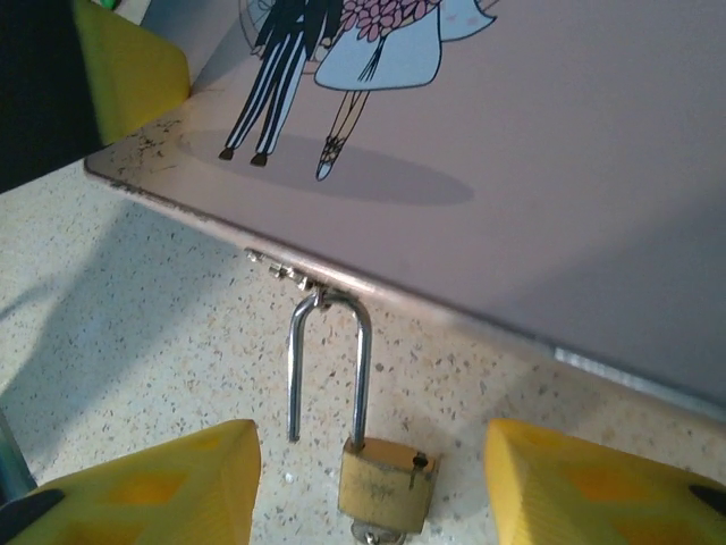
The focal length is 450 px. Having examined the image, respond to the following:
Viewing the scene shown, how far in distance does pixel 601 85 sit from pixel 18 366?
0.444 meters

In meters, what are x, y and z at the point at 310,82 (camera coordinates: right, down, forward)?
(-0.013, -0.048, 0.109)

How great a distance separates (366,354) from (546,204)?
9.1 cm

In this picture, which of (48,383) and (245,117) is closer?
(245,117)

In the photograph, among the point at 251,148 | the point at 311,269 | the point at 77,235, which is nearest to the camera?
the point at 311,269

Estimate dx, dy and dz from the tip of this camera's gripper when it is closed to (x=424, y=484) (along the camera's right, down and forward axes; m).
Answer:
(0.018, 0.031, 0.046)

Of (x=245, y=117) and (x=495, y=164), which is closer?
(x=495, y=164)

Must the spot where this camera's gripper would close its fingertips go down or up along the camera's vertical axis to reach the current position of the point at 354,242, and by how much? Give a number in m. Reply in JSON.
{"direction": "up", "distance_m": 0.041}

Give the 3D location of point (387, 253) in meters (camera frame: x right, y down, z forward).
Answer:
(0.004, -0.004, 0.083)

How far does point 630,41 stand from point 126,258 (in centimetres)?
31.7

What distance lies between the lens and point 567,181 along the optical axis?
68mm

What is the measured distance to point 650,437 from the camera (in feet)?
0.405

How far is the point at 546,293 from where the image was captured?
0.215 ft

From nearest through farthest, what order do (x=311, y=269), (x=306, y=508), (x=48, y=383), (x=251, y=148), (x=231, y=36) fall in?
(x=311, y=269) < (x=251, y=148) < (x=231, y=36) < (x=306, y=508) < (x=48, y=383)

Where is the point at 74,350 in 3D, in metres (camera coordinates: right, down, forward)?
(-0.208, 0.052, 0.314)

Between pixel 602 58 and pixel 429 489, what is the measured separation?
0.127 m

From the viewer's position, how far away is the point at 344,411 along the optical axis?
18.0 cm

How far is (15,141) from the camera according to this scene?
10.6cm

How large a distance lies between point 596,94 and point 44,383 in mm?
391

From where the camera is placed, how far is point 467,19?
0.087 meters

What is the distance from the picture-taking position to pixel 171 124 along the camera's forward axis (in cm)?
14.3

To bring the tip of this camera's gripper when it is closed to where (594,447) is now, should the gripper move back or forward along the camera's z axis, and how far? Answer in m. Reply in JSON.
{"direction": "back", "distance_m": 0.017}

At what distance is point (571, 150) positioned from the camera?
2.70 inches

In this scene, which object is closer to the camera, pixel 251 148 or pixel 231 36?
pixel 251 148

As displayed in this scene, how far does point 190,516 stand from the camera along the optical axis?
61 mm

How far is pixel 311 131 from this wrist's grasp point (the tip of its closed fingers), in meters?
0.071
